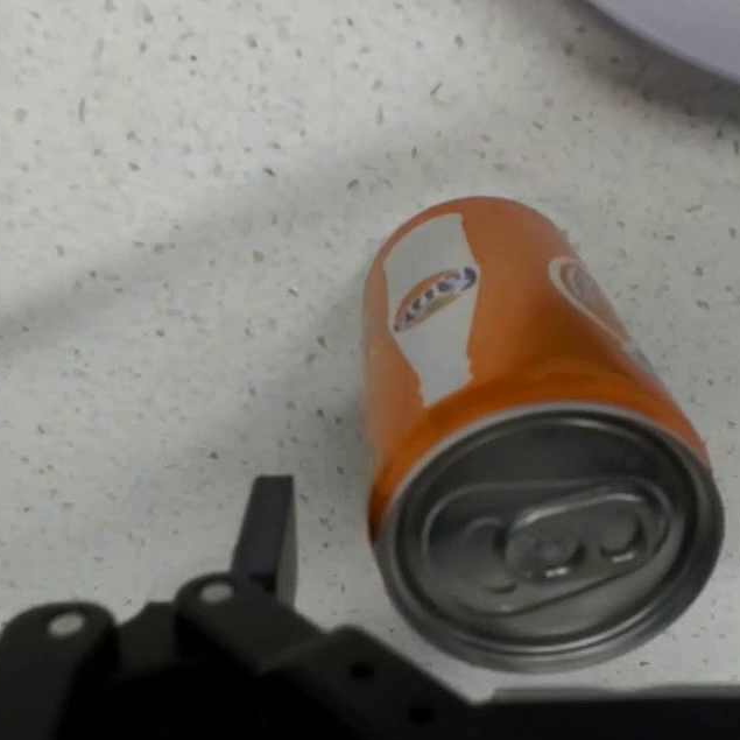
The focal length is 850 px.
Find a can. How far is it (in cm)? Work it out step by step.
Position in the image: (544, 522)
Edge pixels: (370, 535), (643, 353)
Size in pixels = sqrt((643 - 370)^2 + (535 - 353)^2) = 328 px
True size: about 5.6 cm
Depth = focal length * true size / size in pixels = 850 * 5.6 / 328 = 14.5 cm
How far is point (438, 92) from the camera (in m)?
0.198
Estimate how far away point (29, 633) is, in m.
0.104
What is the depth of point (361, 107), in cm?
20.0
